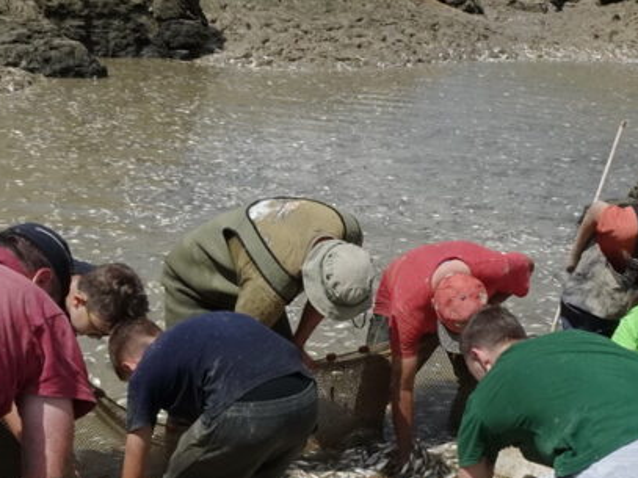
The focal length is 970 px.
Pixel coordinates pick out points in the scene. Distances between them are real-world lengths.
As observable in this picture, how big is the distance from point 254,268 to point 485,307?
1.47 metres

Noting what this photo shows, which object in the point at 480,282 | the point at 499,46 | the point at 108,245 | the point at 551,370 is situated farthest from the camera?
the point at 499,46

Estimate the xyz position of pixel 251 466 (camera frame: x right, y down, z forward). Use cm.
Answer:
(-26, 89, 373)

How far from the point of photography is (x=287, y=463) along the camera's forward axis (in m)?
3.93

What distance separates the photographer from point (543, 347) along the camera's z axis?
3.45m

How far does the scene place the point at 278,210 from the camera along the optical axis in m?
5.12

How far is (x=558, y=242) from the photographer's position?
1020cm

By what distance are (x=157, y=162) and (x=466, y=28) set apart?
53.2 ft

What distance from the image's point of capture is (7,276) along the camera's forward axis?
2718 millimetres

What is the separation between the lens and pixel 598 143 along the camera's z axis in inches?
599

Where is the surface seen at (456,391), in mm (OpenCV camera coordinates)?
(932, 1032, 6505)

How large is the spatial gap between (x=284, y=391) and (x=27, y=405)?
46.2 inches

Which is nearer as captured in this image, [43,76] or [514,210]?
[514,210]

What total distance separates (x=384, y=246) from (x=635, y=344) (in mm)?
5287

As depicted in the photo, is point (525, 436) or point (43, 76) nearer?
point (525, 436)

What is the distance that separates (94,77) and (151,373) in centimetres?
1397

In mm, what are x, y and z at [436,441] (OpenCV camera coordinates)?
(737, 1271, 6008)

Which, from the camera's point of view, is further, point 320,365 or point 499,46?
point 499,46

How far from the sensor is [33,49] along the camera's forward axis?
1640 cm

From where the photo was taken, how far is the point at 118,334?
3.96 meters

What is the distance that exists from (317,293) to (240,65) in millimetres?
15685

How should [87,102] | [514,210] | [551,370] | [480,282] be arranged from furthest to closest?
1. [87,102]
2. [514,210]
3. [480,282]
4. [551,370]

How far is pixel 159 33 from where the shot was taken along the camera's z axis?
19185 millimetres
